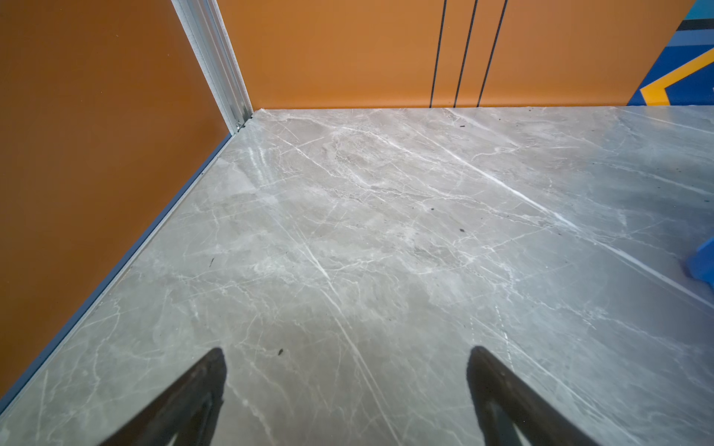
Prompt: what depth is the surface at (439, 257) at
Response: 0.208 metres

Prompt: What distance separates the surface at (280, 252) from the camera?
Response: 0.226 metres

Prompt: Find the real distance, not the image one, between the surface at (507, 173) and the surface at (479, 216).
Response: 0.074 metres

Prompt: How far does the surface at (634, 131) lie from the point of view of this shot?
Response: 0.292 metres

